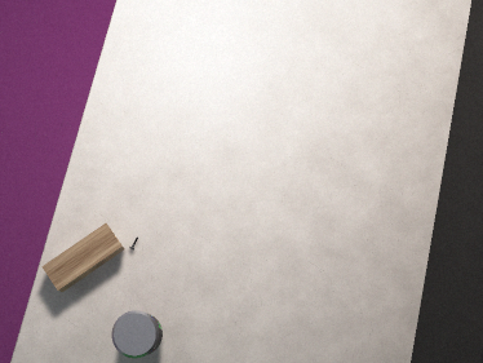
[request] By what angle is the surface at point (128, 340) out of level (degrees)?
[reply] 0
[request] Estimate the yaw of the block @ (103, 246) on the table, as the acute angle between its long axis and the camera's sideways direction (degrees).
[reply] 36
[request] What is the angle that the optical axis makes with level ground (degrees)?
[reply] 74
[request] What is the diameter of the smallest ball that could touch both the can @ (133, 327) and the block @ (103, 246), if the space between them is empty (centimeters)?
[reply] 10.5
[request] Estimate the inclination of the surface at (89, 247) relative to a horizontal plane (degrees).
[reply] 0
